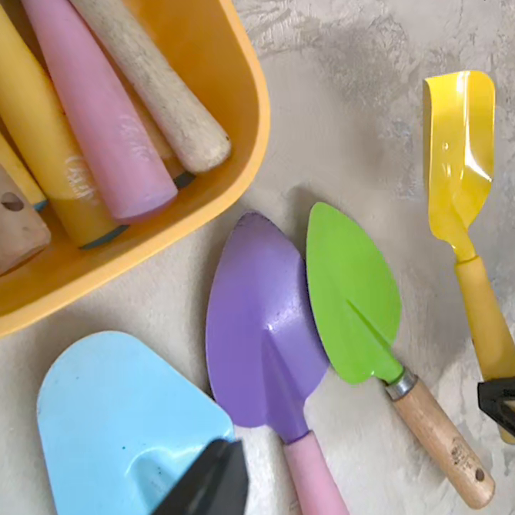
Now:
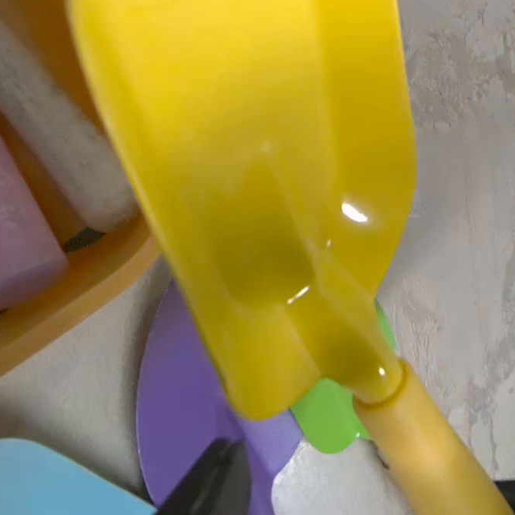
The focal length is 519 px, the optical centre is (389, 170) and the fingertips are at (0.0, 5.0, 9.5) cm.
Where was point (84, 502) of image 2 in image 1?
[166, 393]
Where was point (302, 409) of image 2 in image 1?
[331, 341]
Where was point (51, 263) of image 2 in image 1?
[168, 190]
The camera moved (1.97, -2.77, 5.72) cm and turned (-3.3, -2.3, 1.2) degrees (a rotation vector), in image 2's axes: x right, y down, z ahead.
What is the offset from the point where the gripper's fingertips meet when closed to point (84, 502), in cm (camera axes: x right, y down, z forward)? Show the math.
Match in image 1: (166, 393)
Lens distortion: small
Without the rotation = (166, 393) rotated by (3.3, 2.3, -1.2) degrees = (199, 359)
Disparity in y = 359 − 502 = -143 px
Pixels from centre = 359 − 170 = 189 px
Depth = (focal length × move down − pixels from centre × move ahead) ÷ disparity = (519 × (-2.77) − 189 × 5.72) ÷ (-143) = (-1437.63 − 1081.08) ÷ (-143) = -2518.71 ÷ (-143) = 17.6 cm
Right of the camera ≈ -10.4 cm
Down from the camera ≈ 10.6 cm
From the fingertips = (right, down, depth) − fingertips = (-10.4, 10.6, 17.6) − (0.0, 5.0, 9.5) = (-10.4, 5.6, 8.1) cm
Between the fingers? no
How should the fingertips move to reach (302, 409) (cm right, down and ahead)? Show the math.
Match in image 1: (331, 341)
Lens distortion: small
Without the rotation = (331, 341) rotated by (3.3, 2.3, -1.2) degrees = (356, 309)
Disparity in y = 309 − 409 = -100 px
Pixels from centre = 309 − 170 = 139 px
Depth = (focal length × move down − pixels from centre × move ahead) ÷ disparity = (519 × (-2.77) − 139 × 5.72) ÷ (-100) = (-1437.63 − 795.08) ÷ (-100) = -2232.71 ÷ (-100) = 22.3 cm
Right of the camera ≈ -3.7 cm
Down from the camera ≈ 9.7 cm
From the fingertips = (right, down, depth) − fingertips = (-3.7, 9.7, 22.3) − (0.0, 5.0, 9.5) = (-3.7, 4.7, 12.8) cm
Between the fingers? no
